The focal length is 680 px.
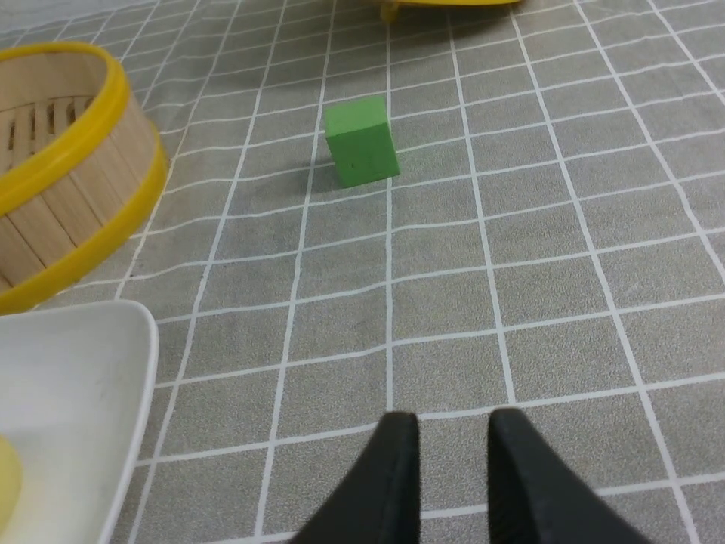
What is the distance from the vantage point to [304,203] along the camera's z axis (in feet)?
1.318

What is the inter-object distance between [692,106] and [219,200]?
0.284 metres

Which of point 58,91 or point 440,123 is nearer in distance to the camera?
point 440,123

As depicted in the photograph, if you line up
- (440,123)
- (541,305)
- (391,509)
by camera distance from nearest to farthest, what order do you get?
(391,509)
(541,305)
(440,123)

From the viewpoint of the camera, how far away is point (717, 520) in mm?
209

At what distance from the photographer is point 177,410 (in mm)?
304

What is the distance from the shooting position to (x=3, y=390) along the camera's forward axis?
32.8cm

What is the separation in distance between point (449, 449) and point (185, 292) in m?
0.176

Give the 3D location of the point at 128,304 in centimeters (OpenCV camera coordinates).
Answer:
(-10.5, 1.5, 32.1)

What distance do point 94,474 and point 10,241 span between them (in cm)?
14.9

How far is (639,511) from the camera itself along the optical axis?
0.716ft

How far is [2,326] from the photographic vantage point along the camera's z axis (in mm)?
346

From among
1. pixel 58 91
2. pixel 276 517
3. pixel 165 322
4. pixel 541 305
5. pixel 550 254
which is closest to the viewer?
pixel 276 517

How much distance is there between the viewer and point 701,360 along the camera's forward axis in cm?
25.5

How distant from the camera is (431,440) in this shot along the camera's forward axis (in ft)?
0.850

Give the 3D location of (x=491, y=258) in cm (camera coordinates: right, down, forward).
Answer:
(6.2, -0.6, 32.7)

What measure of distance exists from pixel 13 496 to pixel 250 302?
129 millimetres

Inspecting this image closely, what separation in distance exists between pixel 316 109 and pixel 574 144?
190 millimetres

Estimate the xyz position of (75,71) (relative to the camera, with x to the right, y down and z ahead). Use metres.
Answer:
(-0.197, -0.139, 0.498)

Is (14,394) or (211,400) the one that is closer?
(211,400)

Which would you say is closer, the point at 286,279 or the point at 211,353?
the point at 211,353

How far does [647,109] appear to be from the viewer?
392mm

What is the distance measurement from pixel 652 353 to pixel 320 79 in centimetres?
34.8
